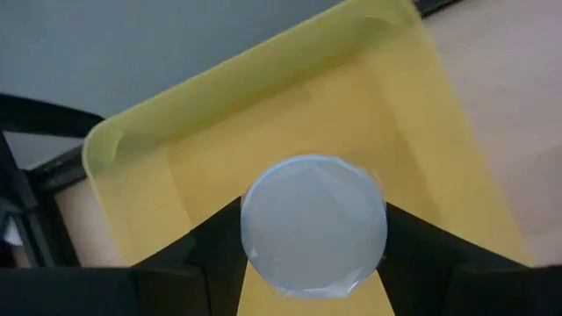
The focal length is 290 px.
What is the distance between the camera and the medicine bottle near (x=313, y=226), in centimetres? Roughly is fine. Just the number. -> 8
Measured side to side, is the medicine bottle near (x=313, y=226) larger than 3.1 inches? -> No.
